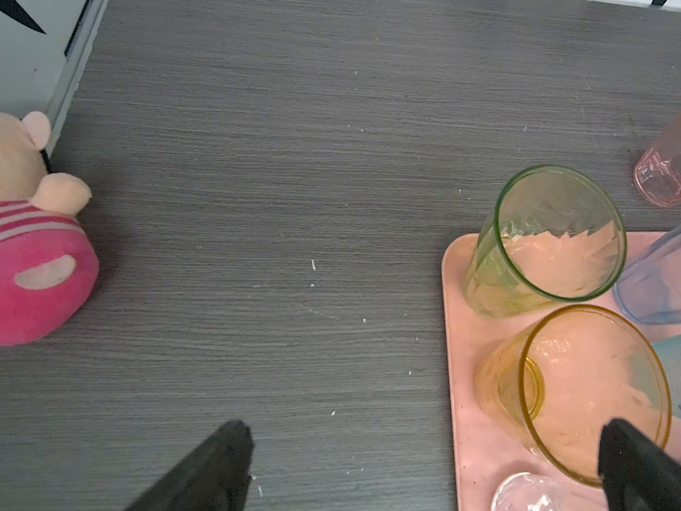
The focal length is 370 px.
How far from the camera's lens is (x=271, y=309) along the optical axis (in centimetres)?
34.2

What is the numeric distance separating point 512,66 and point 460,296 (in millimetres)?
290

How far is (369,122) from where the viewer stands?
15.59 inches

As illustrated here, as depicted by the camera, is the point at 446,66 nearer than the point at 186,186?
No

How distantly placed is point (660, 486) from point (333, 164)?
0.353 metres

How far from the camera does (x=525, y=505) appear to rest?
10.50 inches

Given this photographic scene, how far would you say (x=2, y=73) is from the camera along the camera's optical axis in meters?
0.434

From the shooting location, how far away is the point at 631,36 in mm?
417

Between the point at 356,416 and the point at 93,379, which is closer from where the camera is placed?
the point at 356,416

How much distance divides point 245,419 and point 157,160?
245 mm

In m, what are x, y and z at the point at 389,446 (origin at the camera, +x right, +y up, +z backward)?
(0.042, -0.143, -0.299)

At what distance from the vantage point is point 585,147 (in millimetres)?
369

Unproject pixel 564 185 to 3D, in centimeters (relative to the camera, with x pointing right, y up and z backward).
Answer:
(14.4, 4.2, -20.9)

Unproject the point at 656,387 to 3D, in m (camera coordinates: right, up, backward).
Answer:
(0.166, -0.067, -0.165)

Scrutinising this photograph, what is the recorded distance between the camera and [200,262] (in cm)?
36.1

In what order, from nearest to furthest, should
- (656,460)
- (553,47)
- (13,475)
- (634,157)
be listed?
(656,460)
(13,475)
(634,157)
(553,47)

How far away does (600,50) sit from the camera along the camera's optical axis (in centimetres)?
41.2

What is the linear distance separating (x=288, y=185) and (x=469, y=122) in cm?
21.0

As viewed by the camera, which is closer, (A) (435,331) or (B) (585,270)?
(B) (585,270)

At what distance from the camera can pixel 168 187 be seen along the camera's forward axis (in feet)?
1.270

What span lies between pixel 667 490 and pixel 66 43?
63.4cm

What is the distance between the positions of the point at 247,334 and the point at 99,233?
0.525 feet

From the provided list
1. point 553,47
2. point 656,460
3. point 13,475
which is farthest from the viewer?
point 553,47
